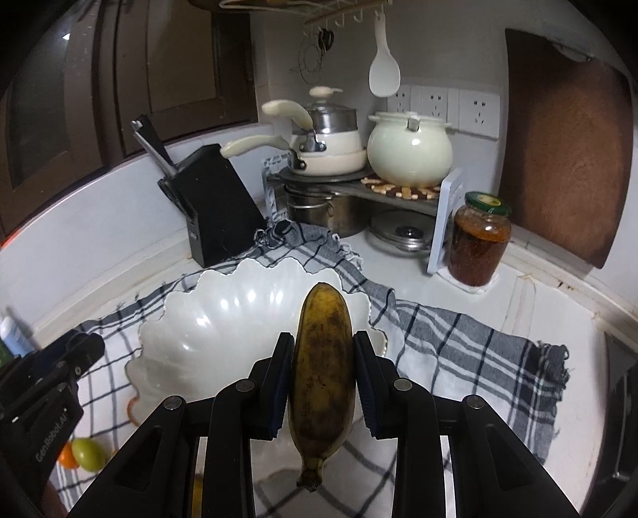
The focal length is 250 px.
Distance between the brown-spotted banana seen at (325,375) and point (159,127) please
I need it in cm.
60.4cm

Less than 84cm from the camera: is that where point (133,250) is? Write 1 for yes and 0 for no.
1

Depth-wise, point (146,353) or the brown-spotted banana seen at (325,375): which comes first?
The brown-spotted banana seen at (325,375)

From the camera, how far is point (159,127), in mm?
392mm

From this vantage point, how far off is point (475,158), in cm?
38.1cm

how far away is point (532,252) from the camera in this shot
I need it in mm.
370mm

